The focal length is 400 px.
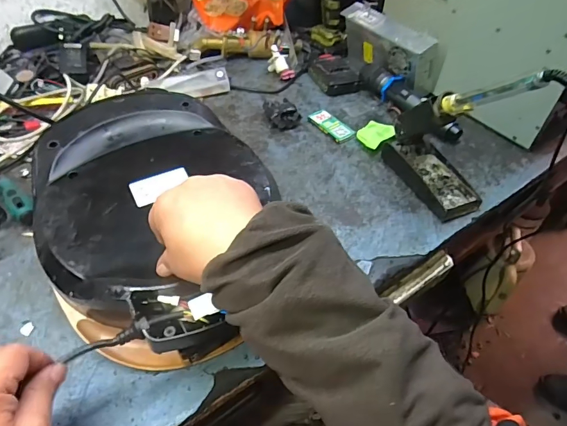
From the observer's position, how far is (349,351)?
26.9cm

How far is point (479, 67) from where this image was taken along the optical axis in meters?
0.711

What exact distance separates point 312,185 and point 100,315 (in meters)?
0.350

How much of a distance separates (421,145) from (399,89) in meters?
0.176

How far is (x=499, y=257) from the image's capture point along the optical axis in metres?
1.252

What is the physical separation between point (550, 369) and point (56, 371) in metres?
1.454

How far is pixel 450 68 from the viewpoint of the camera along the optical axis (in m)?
0.756

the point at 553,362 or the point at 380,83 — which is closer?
the point at 380,83

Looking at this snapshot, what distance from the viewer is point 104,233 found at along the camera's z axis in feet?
1.392

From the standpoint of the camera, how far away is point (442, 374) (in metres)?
0.289

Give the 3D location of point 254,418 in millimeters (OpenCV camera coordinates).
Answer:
(-76, 535, 1048)

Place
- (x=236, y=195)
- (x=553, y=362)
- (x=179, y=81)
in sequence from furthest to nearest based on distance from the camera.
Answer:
(x=553, y=362) > (x=179, y=81) > (x=236, y=195)

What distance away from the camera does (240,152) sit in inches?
20.12

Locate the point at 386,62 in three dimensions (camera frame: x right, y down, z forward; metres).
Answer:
(0.205, -0.300, 0.803)

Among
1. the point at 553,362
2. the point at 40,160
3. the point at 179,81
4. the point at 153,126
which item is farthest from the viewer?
the point at 553,362

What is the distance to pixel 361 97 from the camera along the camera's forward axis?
81.6cm

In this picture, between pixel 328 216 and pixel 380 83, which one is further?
pixel 380 83

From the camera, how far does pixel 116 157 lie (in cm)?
48.4

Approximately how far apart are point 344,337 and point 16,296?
0.420m

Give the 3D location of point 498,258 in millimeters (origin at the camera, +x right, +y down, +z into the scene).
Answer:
(672, 141, 1256)

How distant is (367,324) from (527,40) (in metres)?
0.594

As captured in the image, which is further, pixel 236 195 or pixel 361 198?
pixel 361 198

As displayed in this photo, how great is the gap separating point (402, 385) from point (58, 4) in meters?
0.939
